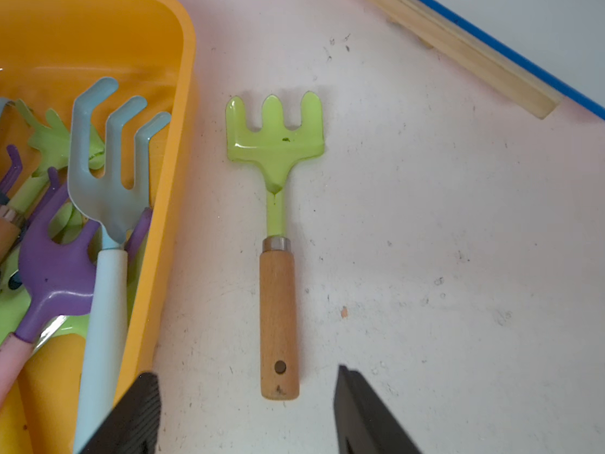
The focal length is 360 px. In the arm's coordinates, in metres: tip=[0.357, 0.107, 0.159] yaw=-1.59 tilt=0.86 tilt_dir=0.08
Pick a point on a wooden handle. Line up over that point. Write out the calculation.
Wooden handle: pixel (278, 314)
Where the gripper would land: (278, 367)
Gap right in the picture ≈ 0.000 m
Gap up in the picture ≈ 0.027 m
Picture right, in the arm's axes = (cos(yaw), sin(yaw)) = (cos(-1.59), sin(-1.59)) = (-0.019, -1.000)
Picture up, in the arm's axes = (-sin(yaw), cos(yaw)) = (1.000, -0.019)
Move = gap right × picture right + gap up × picture up = 0.000 × (-0.019, -1.000) + 0.027 × (1.000, -0.019) = (0.027, -0.001) m
Goal = tip + move = (0.357, 0.107) + (0.027, -0.001) = (0.384, 0.106) m
Distance to move = √(0.027² + (-0.001)²) = 0.027 m
Lined up before moving (within 0.02 m)? 0.027 ≥ 0.02, so no
